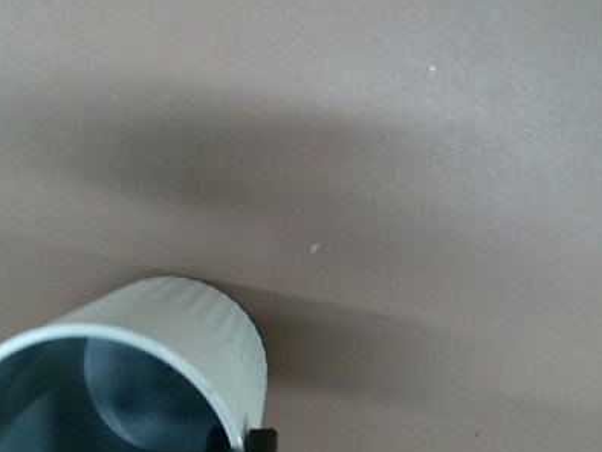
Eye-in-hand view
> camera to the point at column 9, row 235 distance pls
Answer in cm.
23.9 cm
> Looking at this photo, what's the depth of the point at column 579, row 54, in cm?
20.8 cm
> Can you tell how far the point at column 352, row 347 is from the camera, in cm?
23.4 cm
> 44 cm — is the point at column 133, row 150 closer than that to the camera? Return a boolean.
true
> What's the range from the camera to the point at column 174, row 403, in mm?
231 mm
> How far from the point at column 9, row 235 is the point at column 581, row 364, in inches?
9.1 in
